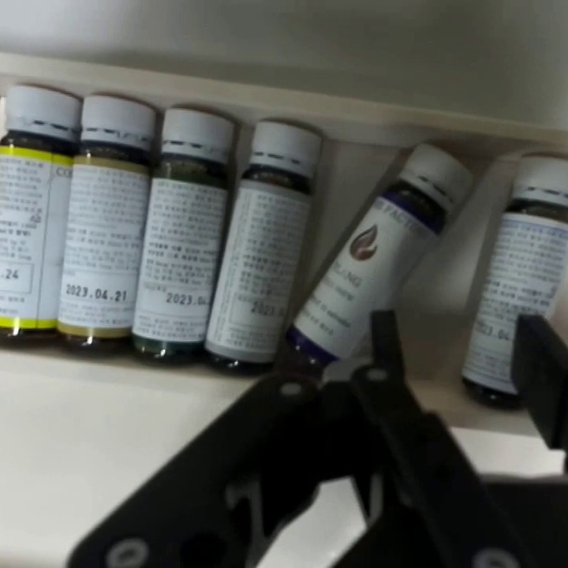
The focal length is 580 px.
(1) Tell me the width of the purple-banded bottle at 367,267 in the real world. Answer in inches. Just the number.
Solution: 0.9
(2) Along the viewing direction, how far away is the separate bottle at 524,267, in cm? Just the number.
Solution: 17.7
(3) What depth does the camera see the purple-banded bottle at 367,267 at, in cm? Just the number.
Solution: 17.8
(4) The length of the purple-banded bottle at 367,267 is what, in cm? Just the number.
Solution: 7.8
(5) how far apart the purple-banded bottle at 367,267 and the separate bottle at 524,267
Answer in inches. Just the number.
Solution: 1.9
